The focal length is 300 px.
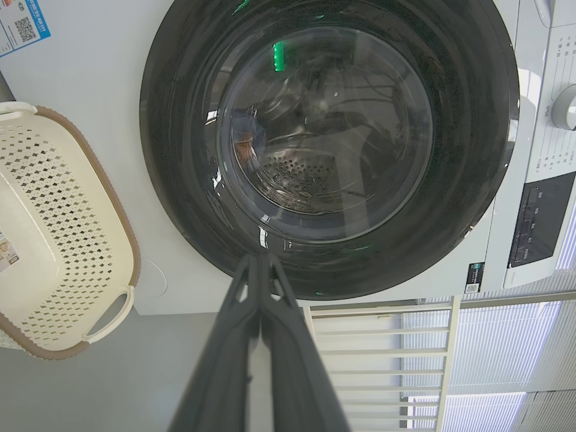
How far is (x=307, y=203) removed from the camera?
1.538 ft

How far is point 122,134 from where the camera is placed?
405 mm

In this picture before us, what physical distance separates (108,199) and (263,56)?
0.307 meters

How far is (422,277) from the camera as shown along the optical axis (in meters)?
0.484

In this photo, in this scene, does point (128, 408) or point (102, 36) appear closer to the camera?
point (102, 36)

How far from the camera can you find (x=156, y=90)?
0.343 metres

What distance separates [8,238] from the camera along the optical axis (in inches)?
15.07

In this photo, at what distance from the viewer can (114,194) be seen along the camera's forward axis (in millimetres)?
432

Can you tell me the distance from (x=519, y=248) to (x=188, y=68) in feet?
1.675

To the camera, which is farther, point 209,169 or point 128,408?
point 128,408

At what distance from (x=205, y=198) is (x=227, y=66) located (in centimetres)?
17.6

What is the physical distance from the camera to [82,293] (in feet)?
1.396

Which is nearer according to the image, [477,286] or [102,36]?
[102,36]

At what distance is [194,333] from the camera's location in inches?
34.57

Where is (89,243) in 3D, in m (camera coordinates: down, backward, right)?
(0.045, -0.455, -0.325)

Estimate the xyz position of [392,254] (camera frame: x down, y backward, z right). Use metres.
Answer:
(0.055, -0.434, 0.147)

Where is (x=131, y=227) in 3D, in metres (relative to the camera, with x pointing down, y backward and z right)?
(0.019, -0.456, -0.254)

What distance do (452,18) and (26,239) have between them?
2.020 feet

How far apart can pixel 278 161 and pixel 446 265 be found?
0.980 ft

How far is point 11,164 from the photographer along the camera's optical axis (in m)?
0.382

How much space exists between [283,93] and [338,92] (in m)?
0.074
